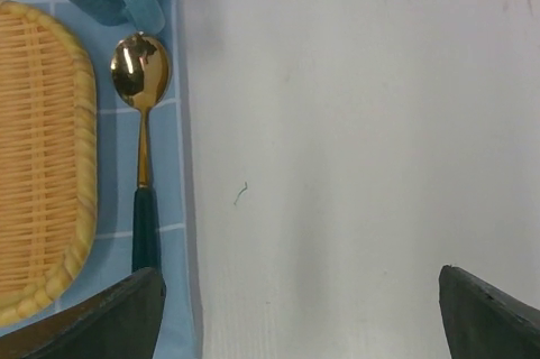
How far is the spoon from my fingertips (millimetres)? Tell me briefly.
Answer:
212 mm away.
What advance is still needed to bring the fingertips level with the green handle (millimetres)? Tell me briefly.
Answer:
Estimated 88 mm.
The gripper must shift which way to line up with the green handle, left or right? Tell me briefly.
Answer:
For the green handle, it's left.
